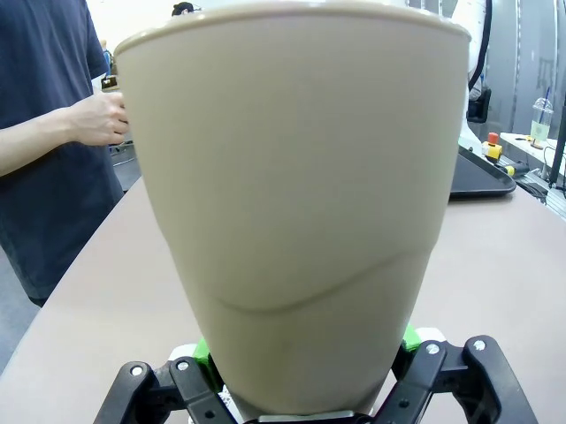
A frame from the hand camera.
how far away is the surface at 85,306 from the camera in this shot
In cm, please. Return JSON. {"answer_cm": 21.5}
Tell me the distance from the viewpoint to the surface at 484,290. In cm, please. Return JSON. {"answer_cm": 22.2}
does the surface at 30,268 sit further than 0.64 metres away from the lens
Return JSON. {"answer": false}
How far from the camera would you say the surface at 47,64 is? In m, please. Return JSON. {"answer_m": 0.387}
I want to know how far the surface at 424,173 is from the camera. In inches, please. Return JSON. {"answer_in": 2.1}
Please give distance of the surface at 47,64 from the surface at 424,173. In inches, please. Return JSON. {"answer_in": 23.0}
